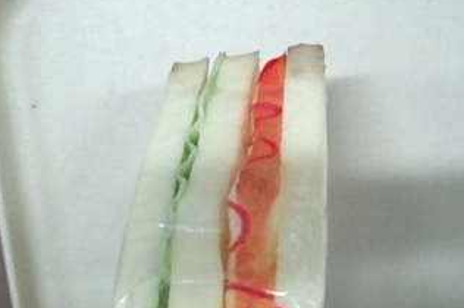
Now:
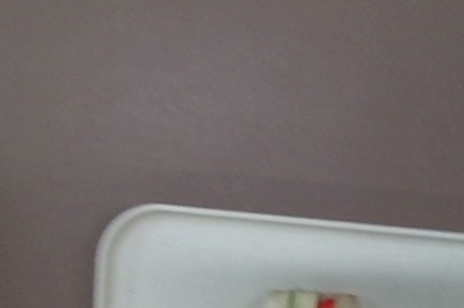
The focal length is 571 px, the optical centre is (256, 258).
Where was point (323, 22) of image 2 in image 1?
out of view
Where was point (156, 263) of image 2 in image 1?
[61, 55]
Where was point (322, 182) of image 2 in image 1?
out of view
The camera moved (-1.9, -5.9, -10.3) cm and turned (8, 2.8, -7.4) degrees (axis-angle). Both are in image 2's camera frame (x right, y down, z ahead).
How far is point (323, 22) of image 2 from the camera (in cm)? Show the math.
In image 1: out of view, so can't triangulate
Estimated depth ≈ 30.2 cm
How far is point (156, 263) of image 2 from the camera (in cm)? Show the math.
In image 1: (61, 55)
Lens distortion: small
With the camera's turn undone = (61, 55) rotated by (-8, -2.8, 7.4) degrees = (60, 114)
Shift in y = 114 − 263 = -149 px
Pixels from centre = 114 − 258 = -144 px
Depth = (focal length × move down − pixels from centre × move ahead) ÷ shift = (571 × (-5.9) − (-144) × (-10.3)) ÷ (-149) = (-3368.9 − 1483.2) ÷ (-149) = -4852.1 ÷ (-149) = 32.6 cm
